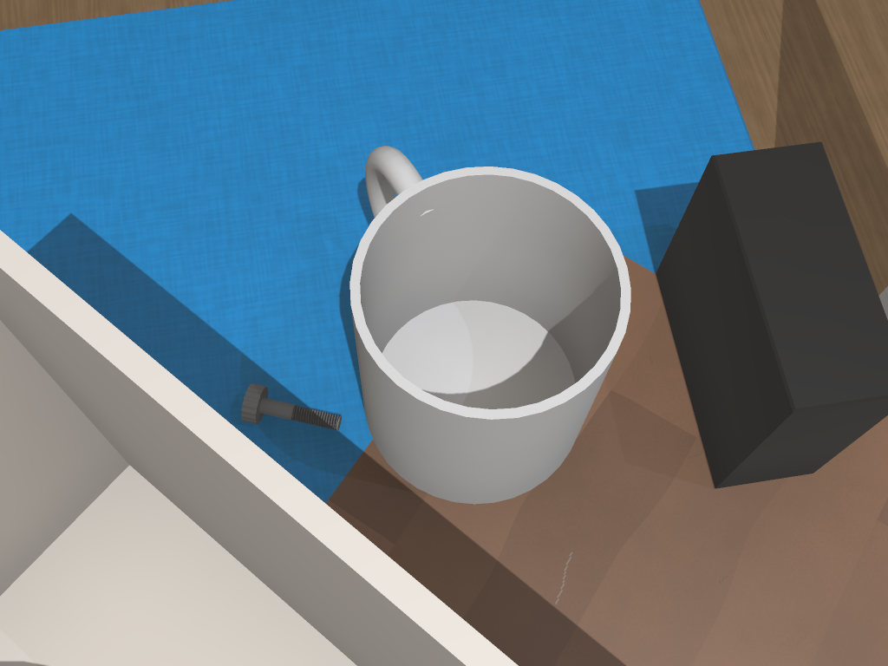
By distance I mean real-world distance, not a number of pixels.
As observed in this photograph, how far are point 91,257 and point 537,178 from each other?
194 mm

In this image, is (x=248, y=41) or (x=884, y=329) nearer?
(x=884, y=329)

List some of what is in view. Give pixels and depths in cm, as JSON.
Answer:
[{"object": "box", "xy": [774, 316], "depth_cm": 31.1}, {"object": "bolt", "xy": [281, 409], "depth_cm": 37.5}]

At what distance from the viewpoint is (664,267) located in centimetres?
40.0

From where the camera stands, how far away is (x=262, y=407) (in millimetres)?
376

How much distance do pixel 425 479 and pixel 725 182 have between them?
0.142 meters

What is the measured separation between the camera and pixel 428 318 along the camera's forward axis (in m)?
0.398

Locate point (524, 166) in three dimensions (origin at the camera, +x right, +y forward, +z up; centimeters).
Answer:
(3.4, 43.2, 7.0)

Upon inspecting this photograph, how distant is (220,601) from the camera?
354 mm

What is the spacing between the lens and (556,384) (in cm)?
38.8

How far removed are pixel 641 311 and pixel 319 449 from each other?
137 mm

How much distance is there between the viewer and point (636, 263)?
0.415 meters

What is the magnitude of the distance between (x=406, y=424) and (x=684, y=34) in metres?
0.250

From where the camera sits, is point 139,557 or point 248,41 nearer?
point 139,557

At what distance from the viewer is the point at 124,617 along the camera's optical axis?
35.1cm

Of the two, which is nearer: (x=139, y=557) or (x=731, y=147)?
(x=139, y=557)

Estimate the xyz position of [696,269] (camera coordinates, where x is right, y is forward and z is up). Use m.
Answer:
(0.090, 0.364, 0.023)

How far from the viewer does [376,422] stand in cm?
34.9
